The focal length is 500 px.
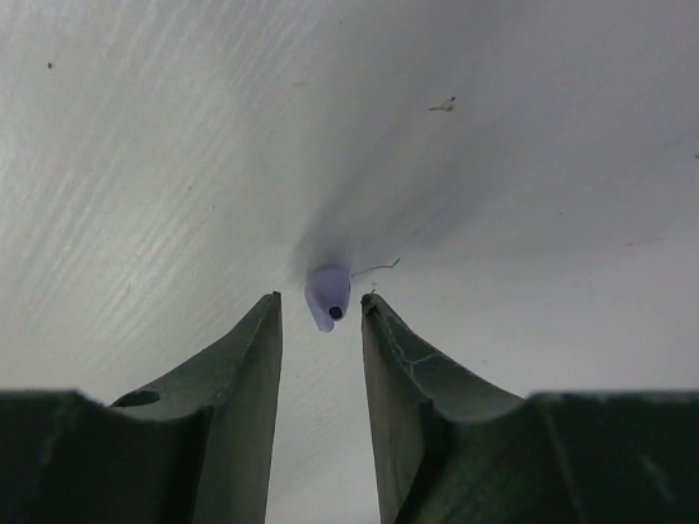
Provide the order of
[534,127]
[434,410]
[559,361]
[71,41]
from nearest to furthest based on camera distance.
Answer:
[434,410] < [71,41] < [534,127] < [559,361]

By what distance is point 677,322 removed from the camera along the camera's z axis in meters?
0.192

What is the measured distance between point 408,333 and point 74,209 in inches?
3.97

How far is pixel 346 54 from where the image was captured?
110 millimetres

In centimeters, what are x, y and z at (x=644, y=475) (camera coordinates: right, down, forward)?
(1.9, 1.3, 3.2)

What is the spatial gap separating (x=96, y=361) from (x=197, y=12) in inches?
5.93

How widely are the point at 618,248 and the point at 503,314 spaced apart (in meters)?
0.044

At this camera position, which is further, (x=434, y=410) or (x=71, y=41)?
(x=71, y=41)

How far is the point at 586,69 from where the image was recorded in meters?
0.115

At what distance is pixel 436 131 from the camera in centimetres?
12.6

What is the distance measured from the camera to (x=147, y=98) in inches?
4.53

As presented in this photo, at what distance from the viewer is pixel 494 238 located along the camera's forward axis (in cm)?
15.5

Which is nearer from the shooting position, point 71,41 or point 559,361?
point 71,41

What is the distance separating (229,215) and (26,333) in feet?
0.337

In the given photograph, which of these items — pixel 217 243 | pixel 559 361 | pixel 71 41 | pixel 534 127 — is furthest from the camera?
pixel 559 361

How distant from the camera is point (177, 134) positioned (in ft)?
0.401

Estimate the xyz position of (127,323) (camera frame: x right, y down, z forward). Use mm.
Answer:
(-81, 23, 179)

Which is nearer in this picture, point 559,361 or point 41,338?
point 41,338

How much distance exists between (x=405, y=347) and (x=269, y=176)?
0.202 feet

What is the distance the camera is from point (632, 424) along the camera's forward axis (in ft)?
0.113

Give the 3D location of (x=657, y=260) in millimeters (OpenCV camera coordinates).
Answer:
(100, -1, 165)

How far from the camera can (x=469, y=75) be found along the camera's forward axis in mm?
115

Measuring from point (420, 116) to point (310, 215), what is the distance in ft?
0.141
